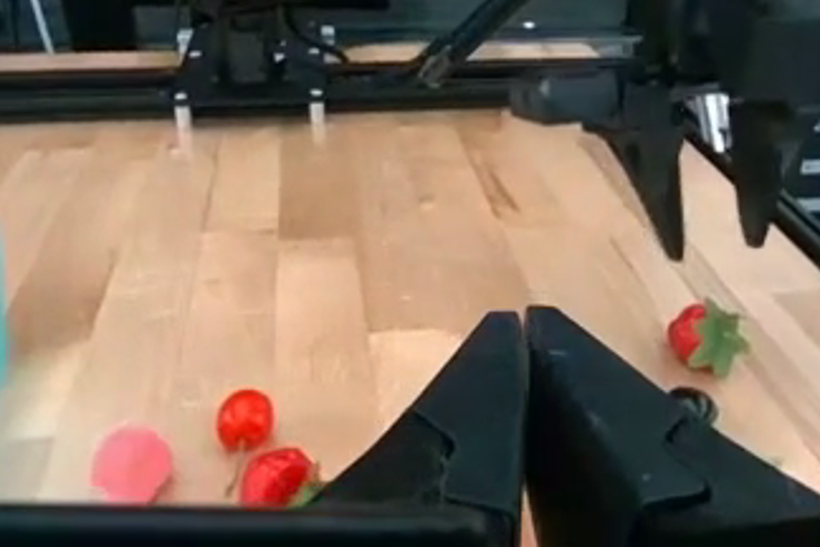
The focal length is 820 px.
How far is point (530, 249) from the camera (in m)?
0.51
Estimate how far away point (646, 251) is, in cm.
51.4
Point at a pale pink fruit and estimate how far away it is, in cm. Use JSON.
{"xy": [132, 467], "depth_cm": 31.6}
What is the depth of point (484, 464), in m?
0.07
